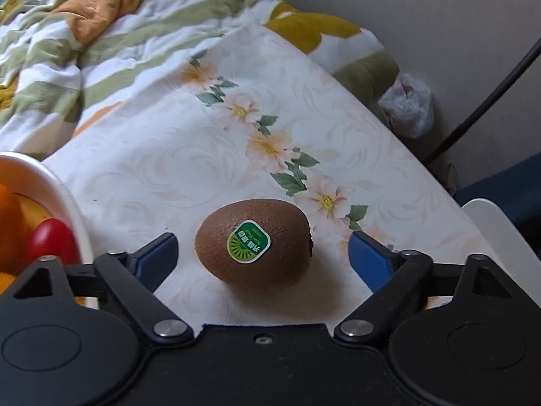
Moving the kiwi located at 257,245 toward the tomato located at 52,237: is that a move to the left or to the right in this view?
Left
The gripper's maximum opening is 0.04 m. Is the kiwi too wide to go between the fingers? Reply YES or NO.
YES
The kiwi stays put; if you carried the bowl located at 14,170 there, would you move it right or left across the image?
Right
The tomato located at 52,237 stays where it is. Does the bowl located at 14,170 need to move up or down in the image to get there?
Down
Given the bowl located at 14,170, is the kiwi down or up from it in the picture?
Down
